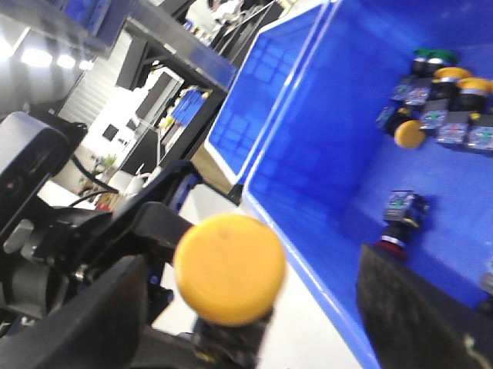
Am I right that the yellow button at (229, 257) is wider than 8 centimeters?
No

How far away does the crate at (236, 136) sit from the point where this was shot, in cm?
Approx. 100 centimeters

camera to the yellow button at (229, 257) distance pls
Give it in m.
Approx. 0.12 meters

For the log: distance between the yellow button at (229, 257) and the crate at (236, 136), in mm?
Approx. 891 millimeters

